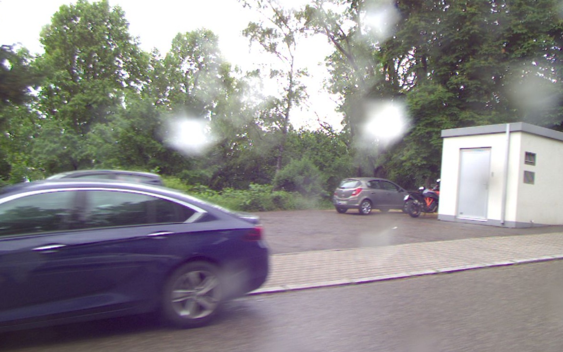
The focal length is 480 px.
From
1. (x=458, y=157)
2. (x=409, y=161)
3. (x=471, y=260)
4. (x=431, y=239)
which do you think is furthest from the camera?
(x=409, y=161)

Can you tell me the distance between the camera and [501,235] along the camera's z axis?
38.2ft

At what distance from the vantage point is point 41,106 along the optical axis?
38.4 metres

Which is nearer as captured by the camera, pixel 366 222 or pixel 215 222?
pixel 215 222

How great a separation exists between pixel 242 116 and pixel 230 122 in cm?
96

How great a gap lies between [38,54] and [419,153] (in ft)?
104

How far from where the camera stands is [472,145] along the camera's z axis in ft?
51.1

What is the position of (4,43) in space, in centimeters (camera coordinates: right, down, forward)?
(-655, -301, 1130)

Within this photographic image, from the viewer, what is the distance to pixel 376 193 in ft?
64.8

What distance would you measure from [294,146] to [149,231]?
88.2 feet

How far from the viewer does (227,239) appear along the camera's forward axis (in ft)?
16.8

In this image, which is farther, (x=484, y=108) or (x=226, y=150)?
(x=226, y=150)

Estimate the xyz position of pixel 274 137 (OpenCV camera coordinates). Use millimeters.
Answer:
(-420, -2222, 28672)

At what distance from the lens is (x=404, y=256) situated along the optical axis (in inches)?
349

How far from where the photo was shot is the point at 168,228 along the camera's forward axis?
15.9 feet

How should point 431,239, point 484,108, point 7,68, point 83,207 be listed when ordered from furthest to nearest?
point 484,108 > point 7,68 > point 431,239 > point 83,207

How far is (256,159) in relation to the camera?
34.4 metres

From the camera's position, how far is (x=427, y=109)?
22146mm

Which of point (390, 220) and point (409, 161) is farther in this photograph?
point (409, 161)

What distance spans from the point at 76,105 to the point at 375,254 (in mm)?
34002

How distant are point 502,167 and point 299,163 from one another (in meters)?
12.0

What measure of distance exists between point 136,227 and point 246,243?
1.19 m

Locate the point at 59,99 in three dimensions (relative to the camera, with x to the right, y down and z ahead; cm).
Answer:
(-1769, -586, 3817)
